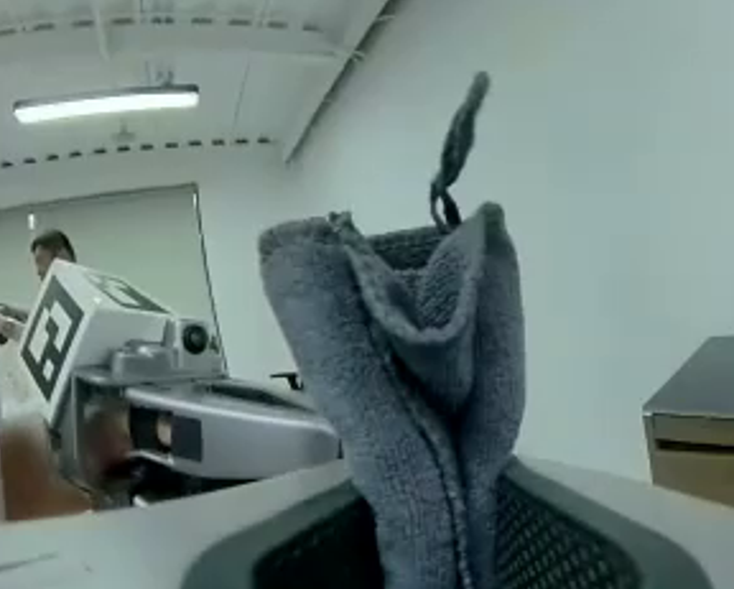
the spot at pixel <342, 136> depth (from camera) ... 298.5 cm
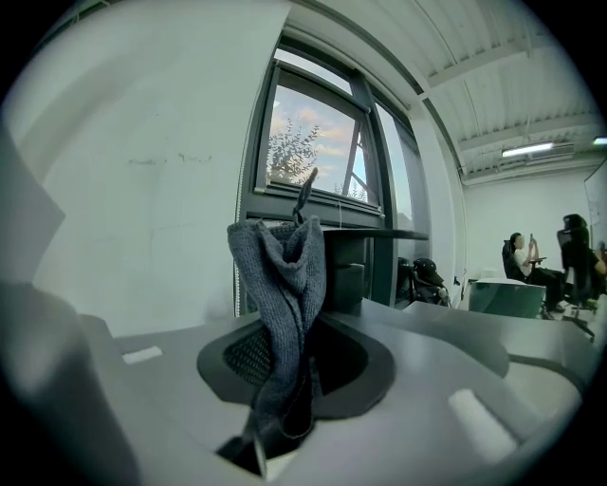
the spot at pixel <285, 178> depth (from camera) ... 52.7 cm
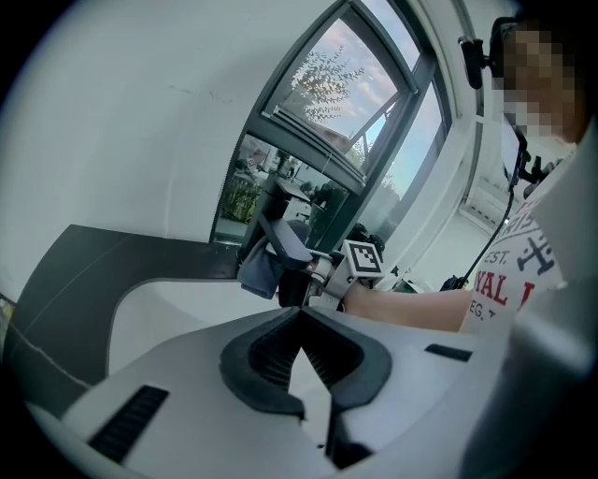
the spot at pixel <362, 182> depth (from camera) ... 81.3 cm
